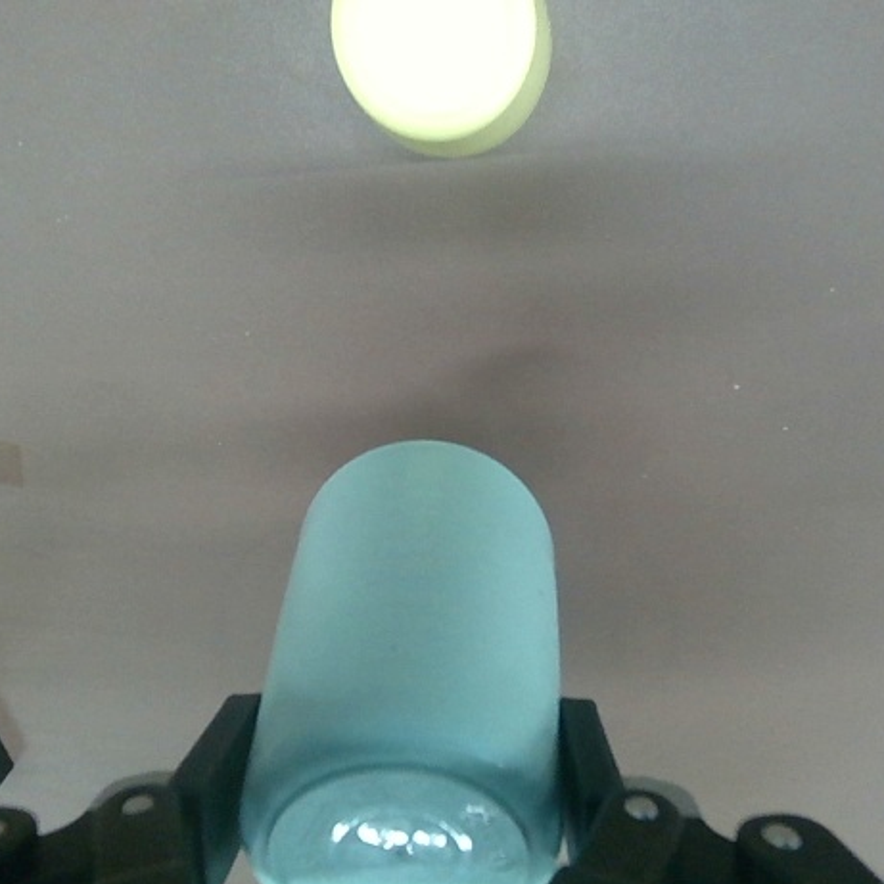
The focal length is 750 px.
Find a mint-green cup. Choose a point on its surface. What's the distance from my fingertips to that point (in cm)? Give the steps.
Where the fingertips would meet: at (416, 733), depth ≈ 16.4 cm
Mint-green cup: at (403, 790), depth ≈ 11.7 cm
Ahead = object depth - fingertip depth = 11.7 - 16.4 = -4.7 cm
Right of the fingertips ≈ 0.1 cm
Down from the fingertips ≈ -0.8 cm
Straight-line distance = √(ahead² + right² + down²) = √((-4.7)² + 0.1² + (-0.8)²) = 4.8 cm
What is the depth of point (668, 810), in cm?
11.2
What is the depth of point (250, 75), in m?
0.281
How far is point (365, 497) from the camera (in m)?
0.176
